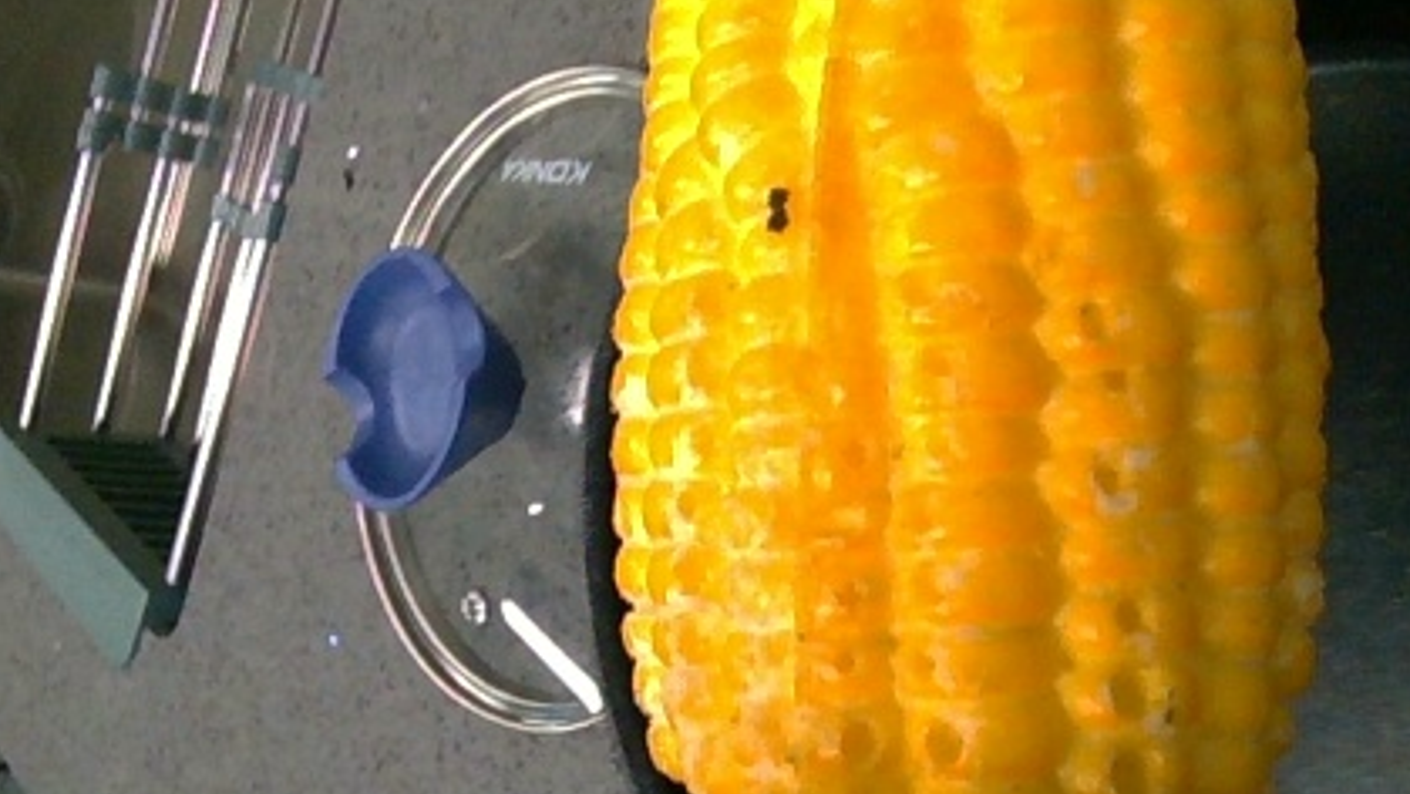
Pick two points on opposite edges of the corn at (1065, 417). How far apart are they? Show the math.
True size ≈ 4.2 cm
Opposite edges: (614, 417), (1324, 417)
Apparent size = 1324 - 614 = 710 px
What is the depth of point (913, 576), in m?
0.070
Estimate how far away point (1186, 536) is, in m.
0.071
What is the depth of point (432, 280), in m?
0.304
